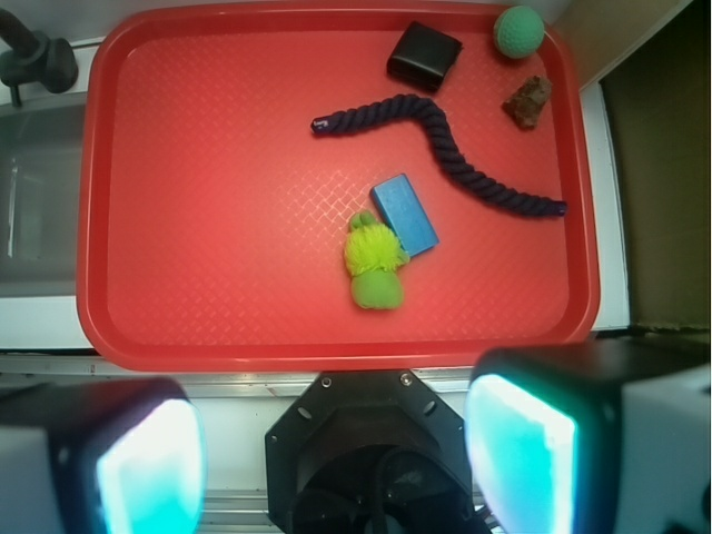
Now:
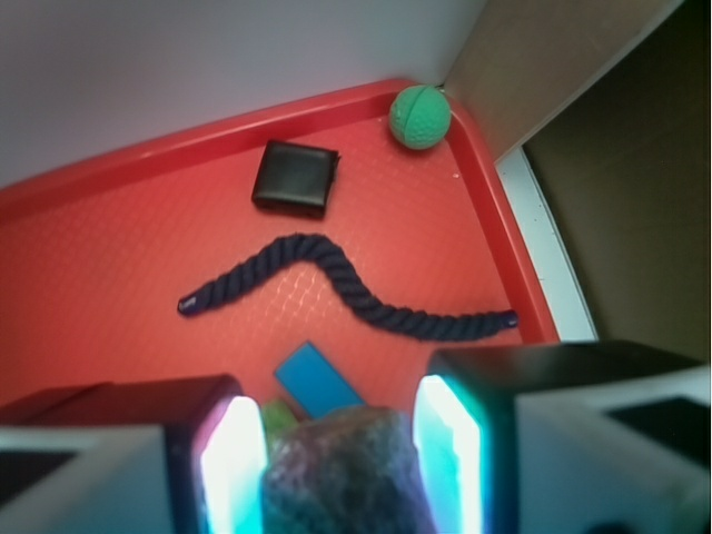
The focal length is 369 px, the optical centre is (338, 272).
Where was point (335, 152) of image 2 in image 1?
[459, 43]
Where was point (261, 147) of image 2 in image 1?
[401, 30]
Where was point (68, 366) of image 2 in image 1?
[214, 148]
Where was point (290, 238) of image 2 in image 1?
[410, 96]
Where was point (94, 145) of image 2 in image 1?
out of view
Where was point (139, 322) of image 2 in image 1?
[277, 130]
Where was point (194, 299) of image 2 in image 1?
[325, 121]
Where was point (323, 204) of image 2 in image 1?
[441, 78]
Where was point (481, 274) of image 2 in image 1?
[546, 171]
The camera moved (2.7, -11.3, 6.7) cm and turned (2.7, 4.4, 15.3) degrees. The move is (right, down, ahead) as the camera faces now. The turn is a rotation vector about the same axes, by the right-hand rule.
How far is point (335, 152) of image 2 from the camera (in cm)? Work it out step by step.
In image 1: (459, 43)
Lens distortion: too large to triangulate
Estimated depth ≈ 23.5 cm
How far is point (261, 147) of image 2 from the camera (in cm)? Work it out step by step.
In image 1: (401, 30)
Lens distortion: too large to triangulate
Estimated depth ≈ 25.2 cm
